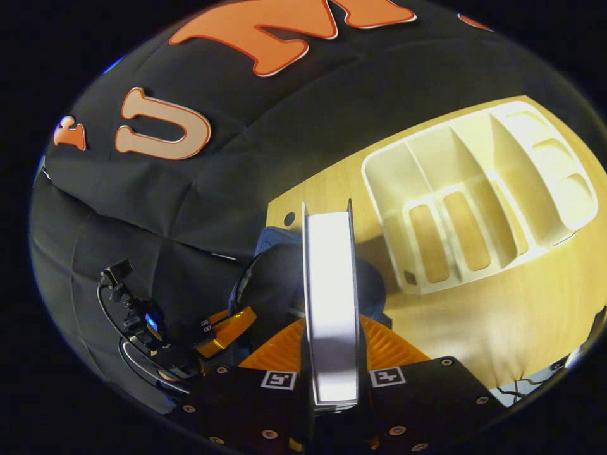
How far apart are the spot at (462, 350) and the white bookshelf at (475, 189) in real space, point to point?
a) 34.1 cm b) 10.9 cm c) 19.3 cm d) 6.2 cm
a

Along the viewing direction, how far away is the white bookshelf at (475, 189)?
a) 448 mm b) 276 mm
b

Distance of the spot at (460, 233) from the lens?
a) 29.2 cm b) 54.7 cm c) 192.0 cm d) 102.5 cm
a

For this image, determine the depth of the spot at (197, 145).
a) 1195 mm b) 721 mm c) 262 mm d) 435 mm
d

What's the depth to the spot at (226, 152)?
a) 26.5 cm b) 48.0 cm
b

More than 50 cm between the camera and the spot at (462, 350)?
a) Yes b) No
b

